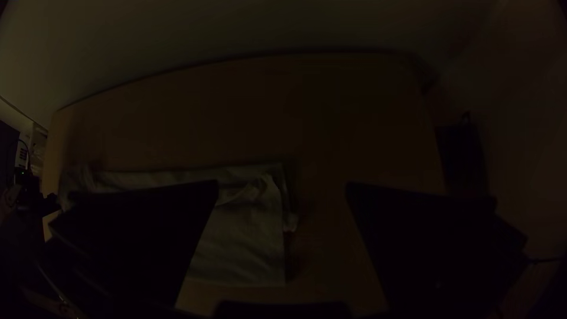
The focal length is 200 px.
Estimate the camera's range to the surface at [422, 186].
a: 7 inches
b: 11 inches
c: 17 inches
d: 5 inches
b
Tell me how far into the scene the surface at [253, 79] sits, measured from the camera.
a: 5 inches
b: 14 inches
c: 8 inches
b
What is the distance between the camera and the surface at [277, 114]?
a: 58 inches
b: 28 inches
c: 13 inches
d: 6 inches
c
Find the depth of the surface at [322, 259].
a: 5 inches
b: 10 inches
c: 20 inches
b
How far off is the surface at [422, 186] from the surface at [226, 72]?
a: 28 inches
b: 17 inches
b
